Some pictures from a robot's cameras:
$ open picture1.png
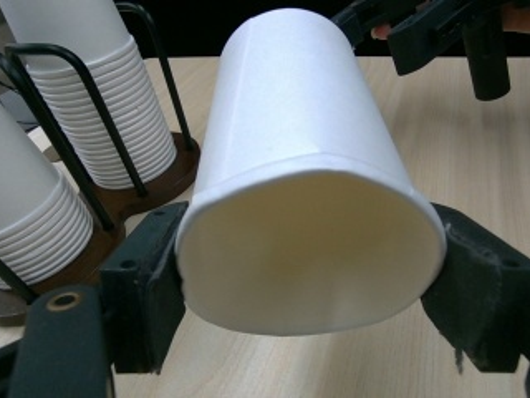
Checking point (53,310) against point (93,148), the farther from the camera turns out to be point (93,148).
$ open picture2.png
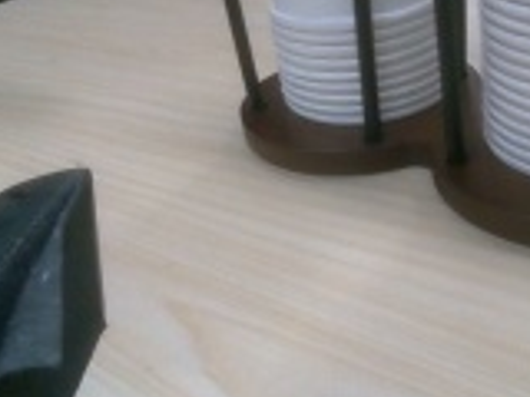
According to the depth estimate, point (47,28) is 531 mm from the camera.
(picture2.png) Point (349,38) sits 271 mm from the camera.
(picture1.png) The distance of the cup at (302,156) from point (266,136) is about 10 mm.
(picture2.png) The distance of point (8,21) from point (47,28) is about 51 mm.
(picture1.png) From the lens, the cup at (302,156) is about 58 mm away.
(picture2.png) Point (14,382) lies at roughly 71 mm from the camera.
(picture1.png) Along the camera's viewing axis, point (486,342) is 65 mm out.
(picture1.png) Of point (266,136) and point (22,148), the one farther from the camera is point (22,148).
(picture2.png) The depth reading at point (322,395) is 193 mm.
